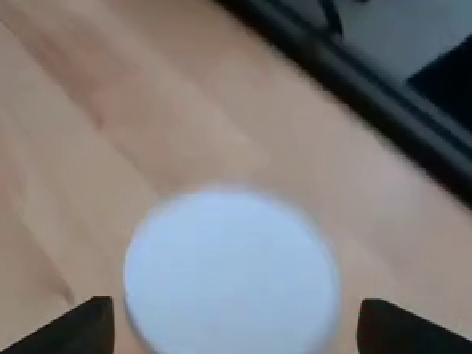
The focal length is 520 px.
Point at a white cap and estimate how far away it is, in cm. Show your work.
Pixel: (231, 276)
Opposite edges: (125, 288), (340, 288)
Apparent span = 340 - 125 = 215 px
Actual span ≈ 4.3 cm
Depth = focal length × actual span / apparent span = 520 × 4.3 / 215 = 10.4 cm
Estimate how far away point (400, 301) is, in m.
0.178
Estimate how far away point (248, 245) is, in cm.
10.8
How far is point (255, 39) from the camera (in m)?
0.244
